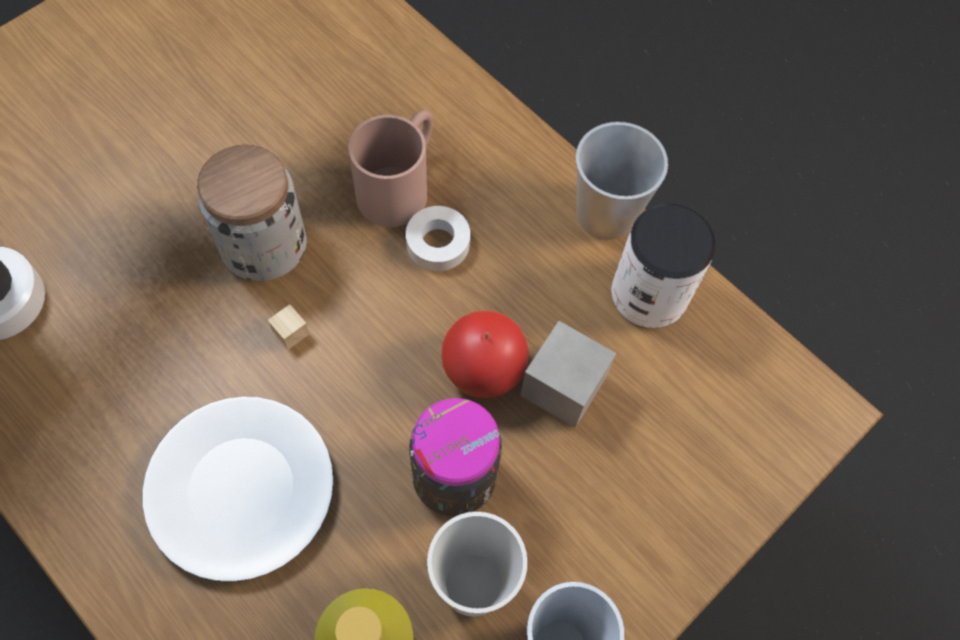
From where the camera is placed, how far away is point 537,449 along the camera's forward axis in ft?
2.82

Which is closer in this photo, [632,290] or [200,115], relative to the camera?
[632,290]

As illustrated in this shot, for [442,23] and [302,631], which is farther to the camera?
[442,23]

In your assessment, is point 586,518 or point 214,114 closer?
point 586,518

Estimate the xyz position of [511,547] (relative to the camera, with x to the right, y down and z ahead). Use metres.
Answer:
(0.024, 0.176, 0.747)

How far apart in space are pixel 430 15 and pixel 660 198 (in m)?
0.58

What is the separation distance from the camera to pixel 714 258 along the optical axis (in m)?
1.65

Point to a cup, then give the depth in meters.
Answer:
(477, 563), 0.810 meters

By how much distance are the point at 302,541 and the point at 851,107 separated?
1.43m

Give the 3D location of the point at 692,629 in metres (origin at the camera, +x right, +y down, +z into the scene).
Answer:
(0.307, 0.447, 1.392)

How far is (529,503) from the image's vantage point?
83.8 cm

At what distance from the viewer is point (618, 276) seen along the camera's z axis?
0.89 meters

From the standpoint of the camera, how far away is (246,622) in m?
0.79

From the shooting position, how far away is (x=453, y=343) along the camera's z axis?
2.729 ft

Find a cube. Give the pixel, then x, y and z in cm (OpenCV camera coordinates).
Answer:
(288,327), at (-17.4, 0.7, 87.3)

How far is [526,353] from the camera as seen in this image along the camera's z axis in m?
0.84

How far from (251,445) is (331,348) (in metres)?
0.12

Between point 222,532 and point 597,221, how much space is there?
1.445 feet

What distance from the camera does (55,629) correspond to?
1.36 m
